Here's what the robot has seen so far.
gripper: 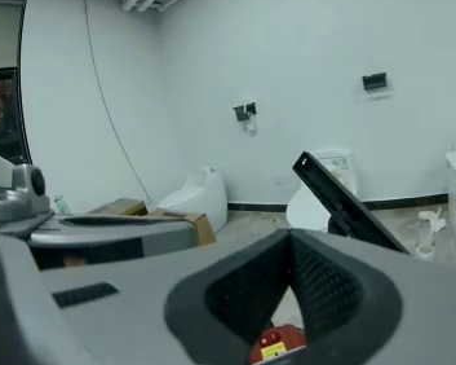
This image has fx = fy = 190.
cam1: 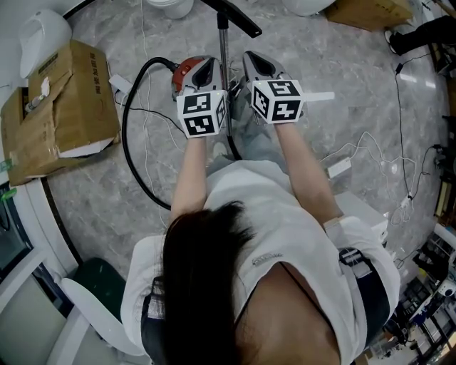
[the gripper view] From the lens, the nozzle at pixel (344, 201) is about 0.3m away.
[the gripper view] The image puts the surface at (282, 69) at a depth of 1.3m.
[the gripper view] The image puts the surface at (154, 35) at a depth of 2.0m.
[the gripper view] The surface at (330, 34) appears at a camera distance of 1.0m.
